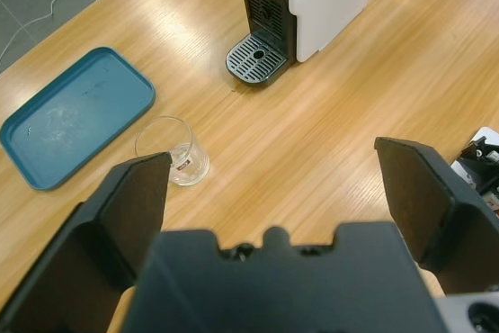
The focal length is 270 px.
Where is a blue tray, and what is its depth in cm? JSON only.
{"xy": [93, 101], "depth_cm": 44.8}
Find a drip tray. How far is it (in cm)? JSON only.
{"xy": [253, 60], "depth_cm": 42.9}
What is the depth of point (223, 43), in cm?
47.3
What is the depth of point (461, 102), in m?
0.41
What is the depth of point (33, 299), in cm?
5.6
